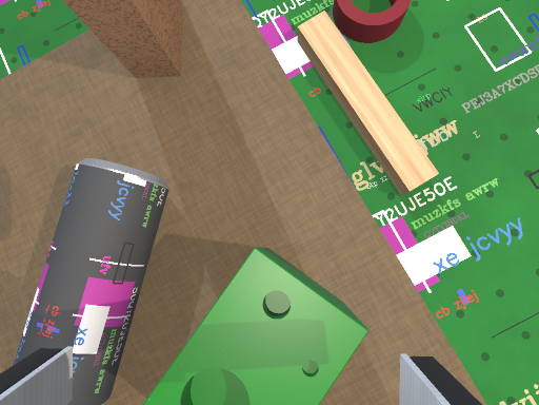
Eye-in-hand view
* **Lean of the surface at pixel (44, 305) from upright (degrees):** 72
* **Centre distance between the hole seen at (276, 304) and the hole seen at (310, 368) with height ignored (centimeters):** 3
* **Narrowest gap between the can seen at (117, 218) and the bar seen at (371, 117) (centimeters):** 12
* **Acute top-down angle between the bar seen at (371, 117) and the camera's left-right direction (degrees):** 59
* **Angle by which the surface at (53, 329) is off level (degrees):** 3
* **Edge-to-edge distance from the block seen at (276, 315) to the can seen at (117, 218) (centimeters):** 4
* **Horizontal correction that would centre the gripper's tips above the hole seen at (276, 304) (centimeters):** 2
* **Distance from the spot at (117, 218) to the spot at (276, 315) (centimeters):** 10
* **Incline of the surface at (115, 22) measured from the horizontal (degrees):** 90
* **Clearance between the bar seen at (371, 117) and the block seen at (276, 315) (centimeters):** 8
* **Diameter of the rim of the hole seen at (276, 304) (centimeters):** 1
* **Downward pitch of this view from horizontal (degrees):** 81
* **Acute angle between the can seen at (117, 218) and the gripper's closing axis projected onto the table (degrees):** 77
